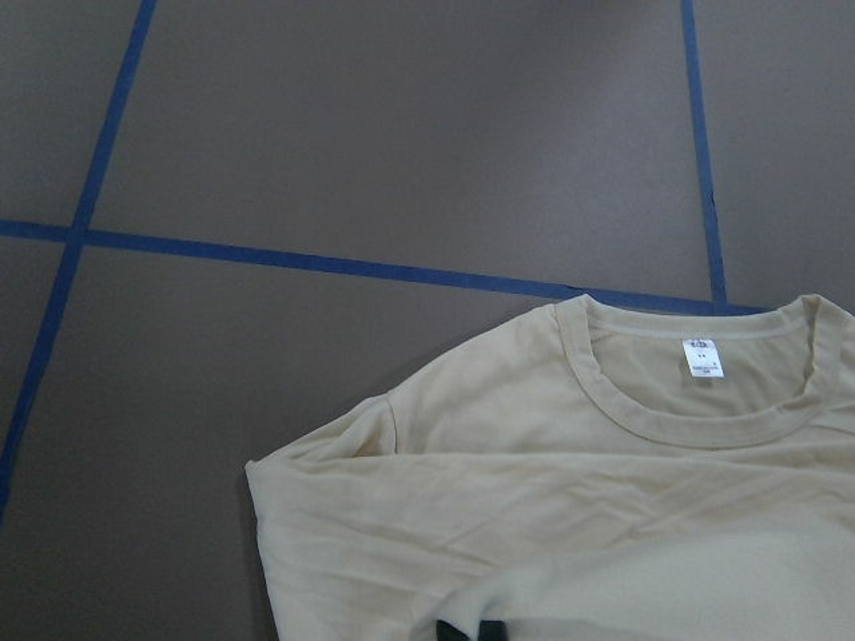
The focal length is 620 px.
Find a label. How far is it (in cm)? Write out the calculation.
Position in the image: (702, 354)
Endpoints: (698, 339), (707, 376)
Apparent span = √((707 − 698)² + (376 − 339)²) = 38 px
Actual span ≈ 2.4 cm
Depth = focal length × actual span ÷ apparent span = 620 × 2.4 ÷ 38 = 39.2 cm
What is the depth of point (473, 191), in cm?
40.9
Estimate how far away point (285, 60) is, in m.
0.429
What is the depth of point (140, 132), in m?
0.399
